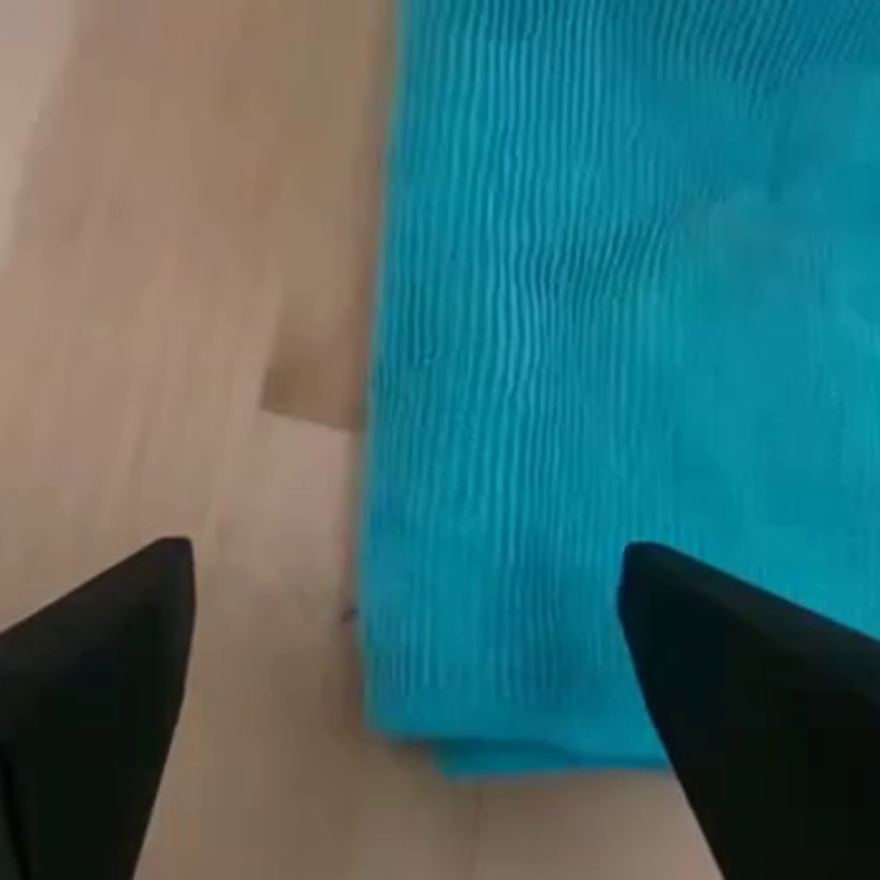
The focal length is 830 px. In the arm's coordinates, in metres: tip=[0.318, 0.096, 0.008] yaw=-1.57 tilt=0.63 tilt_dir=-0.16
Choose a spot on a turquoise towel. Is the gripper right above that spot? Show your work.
Turquoise towel: pixel (757, 317)
Going straight down, the gripper lands at: (382, 606)
Offset right in the picture ≈ 0.065 m
Offset up in the picture ≈ 0.049 m
Picture right, in the arm's axes = (cos(yaw), sin(yaw)) = (cos(-1.57), sin(-1.57)) = (0.001, -1.000)
Picture up, in the arm's axes = (-sin(yaw), cos(yaw)) = (1.000, 0.001)
Move = offset right · picture right + offset up · picture up = 0.065 · (0.001, -1.000) + 0.049 · (1.000, 0.001) = (0.049, -0.065) m
New position = tip + move = (0.318, 0.096) + (0.049, -0.065) = (0.367, 0.031) m
Distance to move = √(0.049² + (-0.065)²) = 0.081 m
Lined up (within 0.02 m)? 0.081 ≥ 0.02, so no
